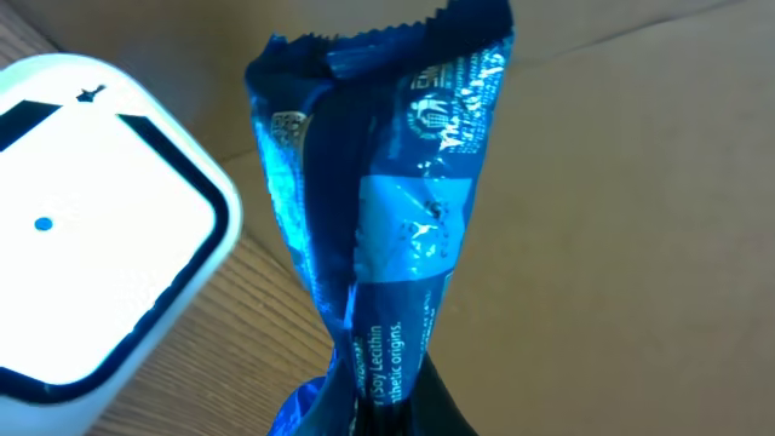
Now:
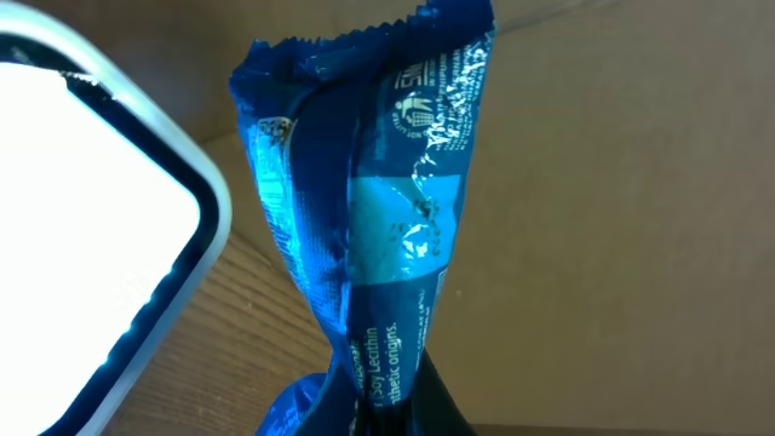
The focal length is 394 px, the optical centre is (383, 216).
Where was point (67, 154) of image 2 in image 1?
[114, 167]
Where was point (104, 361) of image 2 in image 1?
[128, 332]
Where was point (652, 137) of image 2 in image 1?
[631, 175]
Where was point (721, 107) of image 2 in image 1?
[693, 151]
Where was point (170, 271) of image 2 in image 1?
[186, 266]
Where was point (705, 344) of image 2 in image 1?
[711, 384]
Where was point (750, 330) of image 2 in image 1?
[756, 373]
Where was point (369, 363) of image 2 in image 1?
moved
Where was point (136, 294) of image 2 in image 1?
[157, 281]
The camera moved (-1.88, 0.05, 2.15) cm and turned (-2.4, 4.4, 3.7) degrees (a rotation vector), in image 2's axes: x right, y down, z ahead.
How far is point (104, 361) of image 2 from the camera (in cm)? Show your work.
Match in image 1: (128, 332)
Lens distortion: small
With the camera's turn undone = (128, 332) rotated by (2.4, -4.4, -3.7) degrees = (94, 338)
Shift in y = 338 - 361 = -23 px
Pixels from centre = 338 - 216 = 122 px
Depth = (focal length * move down - pixels from centre * move ahead) / shift = (394 * 0.05 - 122 * 2.15) / (-23) = (19.7 - 262.3) / (-23) = -242.6 / (-23) = 10.5 cm
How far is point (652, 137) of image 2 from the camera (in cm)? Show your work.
Match in image 1: (631, 175)
Lens distortion: small
With the camera's turn undone = (631, 175) rotated by (2.4, -4.4, -3.7) degrees = (588, 146)
Shift in x = 588 - 652 = -64 px
Pixels from centre = 588 - 383 = 205 px
Depth = (focal length * move right - pixels from centre * move ahead) / shift = (394 * (-1.88) - 205 * 2.15) / (-64) = (-740.72 - 440.75) / (-64) = -1181.47 / (-64) = 18.5 cm
